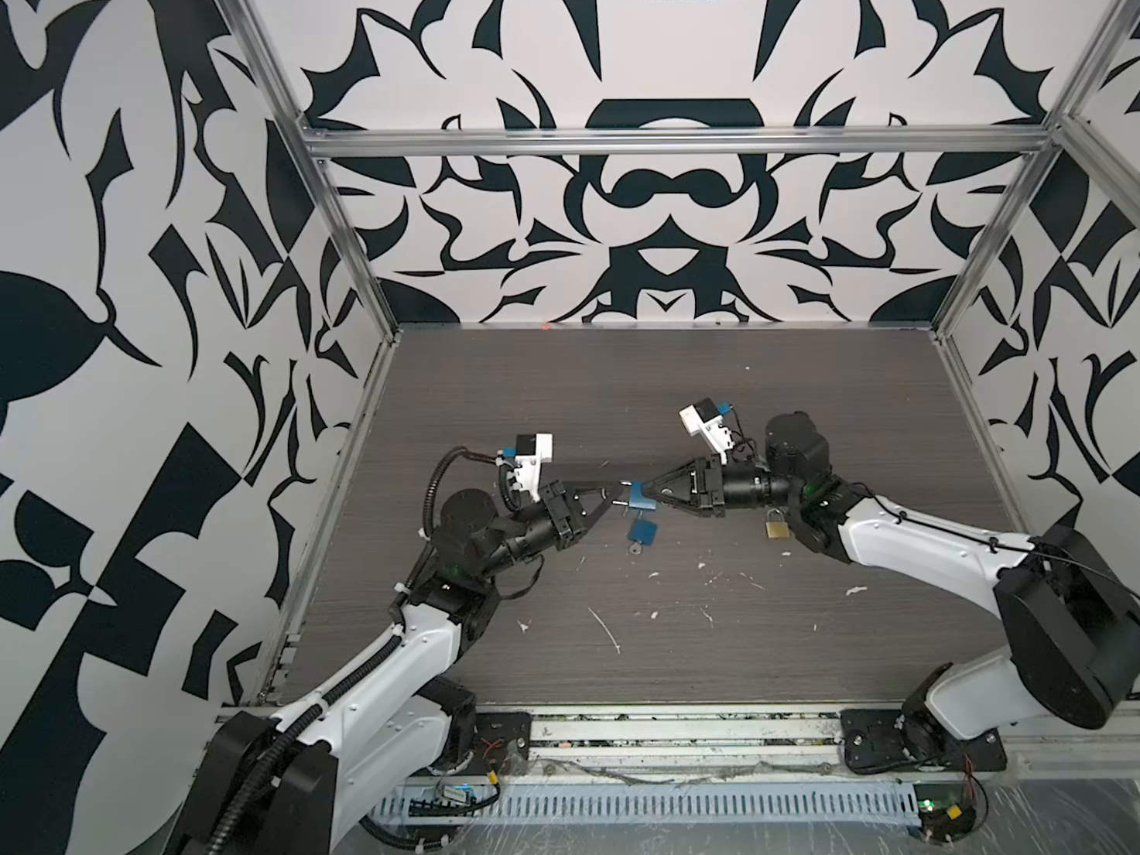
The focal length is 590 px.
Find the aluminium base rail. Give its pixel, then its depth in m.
(566, 744), 0.766 m
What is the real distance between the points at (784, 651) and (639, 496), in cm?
33.4
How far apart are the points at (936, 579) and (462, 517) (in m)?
0.470
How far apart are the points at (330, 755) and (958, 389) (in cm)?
119.8
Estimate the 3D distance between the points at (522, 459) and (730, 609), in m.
0.399
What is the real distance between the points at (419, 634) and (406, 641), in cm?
1.6
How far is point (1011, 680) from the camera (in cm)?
52.5
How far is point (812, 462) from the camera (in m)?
0.642
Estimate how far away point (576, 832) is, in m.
0.698
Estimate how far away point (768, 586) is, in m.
0.896
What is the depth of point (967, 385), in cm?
121.7
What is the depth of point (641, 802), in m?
0.719
